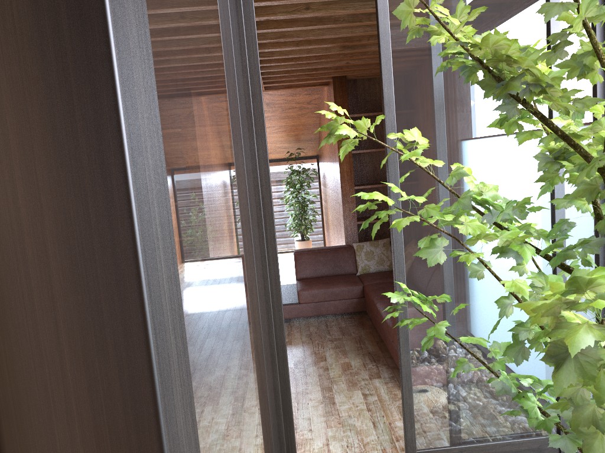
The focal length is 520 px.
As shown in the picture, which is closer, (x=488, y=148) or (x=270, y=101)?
(x=488, y=148)

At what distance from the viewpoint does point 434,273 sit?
2.32 metres

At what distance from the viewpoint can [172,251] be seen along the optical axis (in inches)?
9.3

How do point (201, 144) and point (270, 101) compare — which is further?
point (270, 101)

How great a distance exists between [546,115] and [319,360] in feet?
7.87

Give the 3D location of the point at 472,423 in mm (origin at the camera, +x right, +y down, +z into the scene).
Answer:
(748, 896, 2419)

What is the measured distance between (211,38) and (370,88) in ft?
16.3

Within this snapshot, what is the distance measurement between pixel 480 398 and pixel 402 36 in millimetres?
1645

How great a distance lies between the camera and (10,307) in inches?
7.2

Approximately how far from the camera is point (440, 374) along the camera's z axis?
238 centimetres

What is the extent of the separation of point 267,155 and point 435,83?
77cm

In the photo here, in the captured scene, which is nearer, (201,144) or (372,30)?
(201,144)

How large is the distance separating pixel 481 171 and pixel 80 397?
2.26 m

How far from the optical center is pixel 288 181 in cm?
784

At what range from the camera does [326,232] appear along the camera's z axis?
8285 millimetres

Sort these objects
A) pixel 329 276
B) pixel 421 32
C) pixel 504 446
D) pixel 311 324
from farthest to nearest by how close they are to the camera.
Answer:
pixel 329 276
pixel 311 324
pixel 504 446
pixel 421 32

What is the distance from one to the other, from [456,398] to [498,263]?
2.13 feet

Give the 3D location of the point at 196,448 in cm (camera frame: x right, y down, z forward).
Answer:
(-5, 10, 25)

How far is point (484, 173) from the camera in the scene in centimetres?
227

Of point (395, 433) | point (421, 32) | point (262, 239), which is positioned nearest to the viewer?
point (421, 32)

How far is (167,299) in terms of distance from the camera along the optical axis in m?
0.22

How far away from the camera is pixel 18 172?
0.18m

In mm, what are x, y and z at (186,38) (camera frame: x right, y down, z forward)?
(-186, -286, 782)
